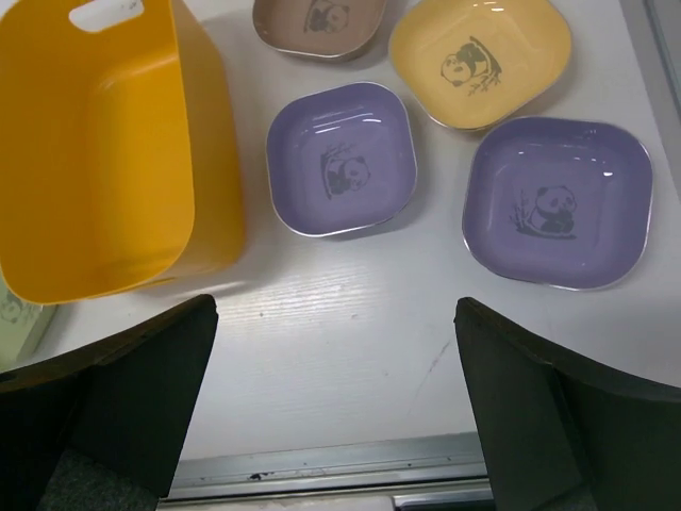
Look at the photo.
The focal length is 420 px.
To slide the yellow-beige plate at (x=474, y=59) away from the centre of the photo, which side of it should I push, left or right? left
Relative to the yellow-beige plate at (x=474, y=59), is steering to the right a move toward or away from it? toward
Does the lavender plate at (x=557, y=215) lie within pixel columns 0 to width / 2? no
